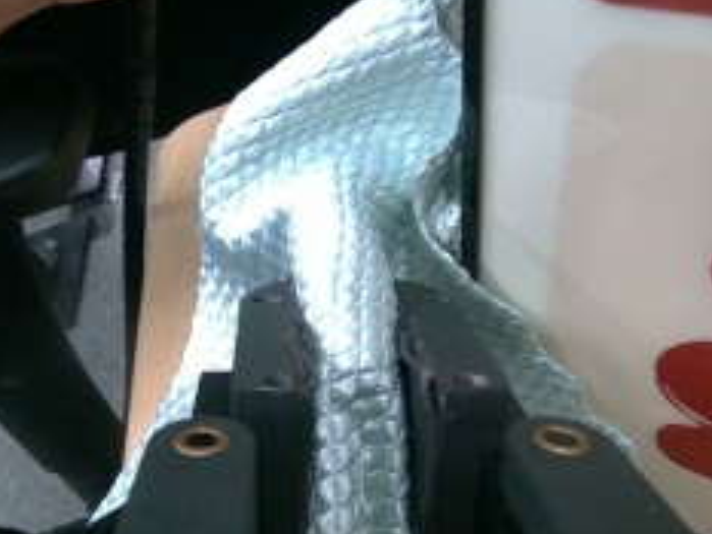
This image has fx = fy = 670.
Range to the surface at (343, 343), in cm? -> Somewhere near 8.6 cm.
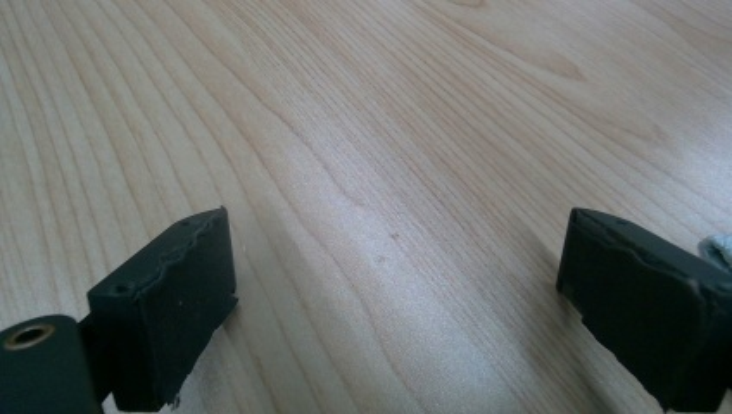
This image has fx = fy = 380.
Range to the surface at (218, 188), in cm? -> Somewhere near 11.2 cm.
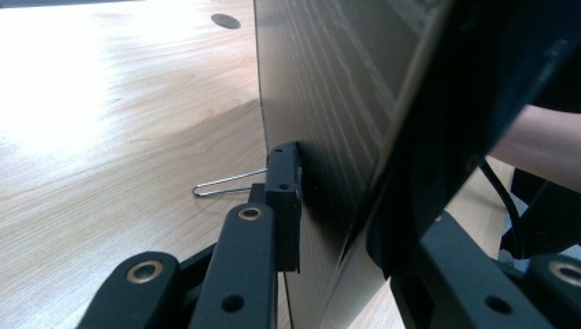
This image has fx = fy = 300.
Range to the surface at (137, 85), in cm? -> Somewhere near 32.8 cm.
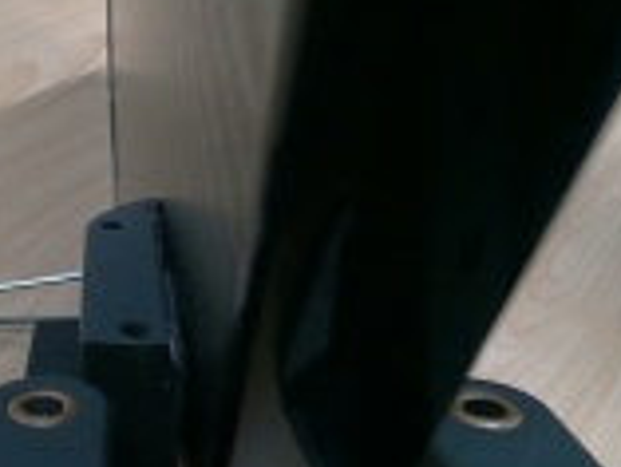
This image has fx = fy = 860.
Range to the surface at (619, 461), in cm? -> Somewhere near 36.7 cm.
